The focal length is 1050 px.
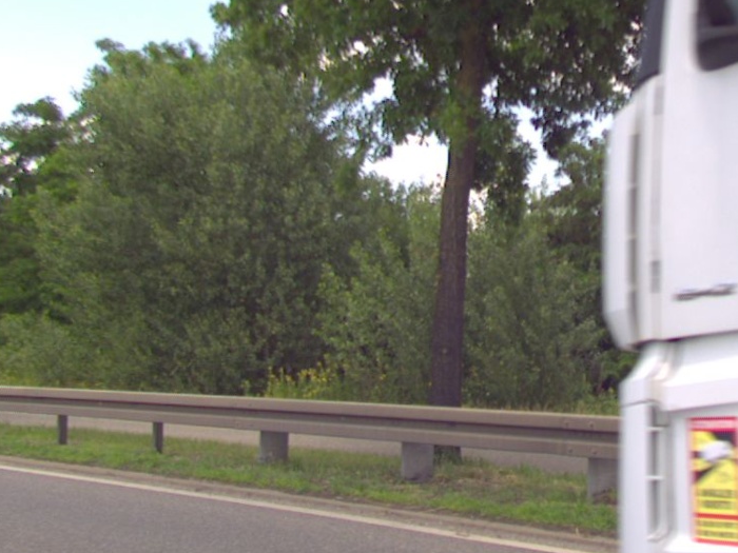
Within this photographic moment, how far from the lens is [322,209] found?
837 inches

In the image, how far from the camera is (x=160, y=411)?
67.0ft

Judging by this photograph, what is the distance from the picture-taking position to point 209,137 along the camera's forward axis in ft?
71.4

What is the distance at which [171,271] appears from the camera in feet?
63.4

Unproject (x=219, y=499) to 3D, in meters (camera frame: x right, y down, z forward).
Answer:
(-1.45, 2.17, 10.70)

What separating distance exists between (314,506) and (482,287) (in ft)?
24.0

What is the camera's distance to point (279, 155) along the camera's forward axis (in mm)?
20161

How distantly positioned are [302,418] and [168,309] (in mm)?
3473

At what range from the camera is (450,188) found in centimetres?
976

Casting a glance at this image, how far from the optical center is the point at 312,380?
21.0 m

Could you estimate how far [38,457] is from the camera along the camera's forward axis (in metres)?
15.7

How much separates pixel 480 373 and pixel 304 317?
173 inches

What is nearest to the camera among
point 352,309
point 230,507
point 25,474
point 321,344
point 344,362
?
point 230,507

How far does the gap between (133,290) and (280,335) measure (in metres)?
5.36

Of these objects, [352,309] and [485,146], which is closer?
[485,146]

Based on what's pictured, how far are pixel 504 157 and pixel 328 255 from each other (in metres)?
10.9

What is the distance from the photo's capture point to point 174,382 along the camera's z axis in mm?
20212

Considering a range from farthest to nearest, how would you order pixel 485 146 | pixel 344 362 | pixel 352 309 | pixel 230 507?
pixel 352 309
pixel 344 362
pixel 230 507
pixel 485 146

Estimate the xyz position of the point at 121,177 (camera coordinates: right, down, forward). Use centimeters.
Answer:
(-464, -183, 2109)

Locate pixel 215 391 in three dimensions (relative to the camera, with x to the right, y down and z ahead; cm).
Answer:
(-266, 199, 1914)

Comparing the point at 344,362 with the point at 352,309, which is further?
the point at 352,309

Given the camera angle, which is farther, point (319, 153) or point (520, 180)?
point (319, 153)

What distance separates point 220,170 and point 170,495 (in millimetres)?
9536
